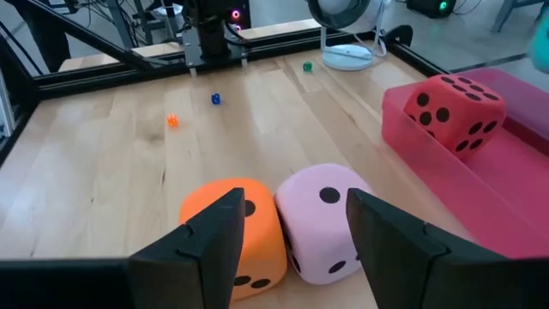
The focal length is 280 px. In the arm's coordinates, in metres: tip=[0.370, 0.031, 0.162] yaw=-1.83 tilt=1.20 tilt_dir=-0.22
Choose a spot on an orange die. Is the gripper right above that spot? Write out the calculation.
Orange die: at (263, 244)
Where the gripper would land: below the image
Gap right in the image ≈ -0.027 m
Gap up in the image ≈ 0.042 m
Image right, in the arm's axes = (cos(yaw), sin(yaw)) = (cos(-1.83), sin(-1.83)) = (-0.256, -0.967)
Image up, in the arm's axes = (-sin(yaw), cos(yaw)) = (0.967, -0.256)
Move = gap right * image right + gap up * image up = -0.027 * (-0.256, -0.967) + 0.042 * (0.967, -0.256) = (0.048, 0.015) m
Target = tip + move = (0.370, 0.031) + (0.048, 0.015) = (0.418, 0.046) m
Length of the move = sqrt(0.048^2 + 0.015^2) = 0.050 m
Lined up (within 0.02 m)? 0.050 >= 0.02, so no
